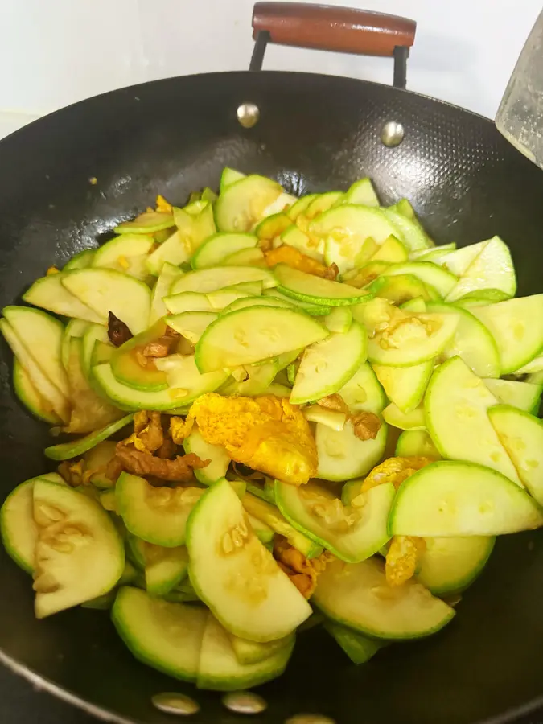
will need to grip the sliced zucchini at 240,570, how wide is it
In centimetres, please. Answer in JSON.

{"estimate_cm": 3.3}

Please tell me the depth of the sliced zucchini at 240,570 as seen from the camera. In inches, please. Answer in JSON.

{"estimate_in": 12.5}

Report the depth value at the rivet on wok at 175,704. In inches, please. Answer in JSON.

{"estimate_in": 10.9}

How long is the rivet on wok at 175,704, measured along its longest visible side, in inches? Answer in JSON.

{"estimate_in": 0.7}

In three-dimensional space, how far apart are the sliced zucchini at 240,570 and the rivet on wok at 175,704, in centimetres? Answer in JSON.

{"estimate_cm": 5.8}

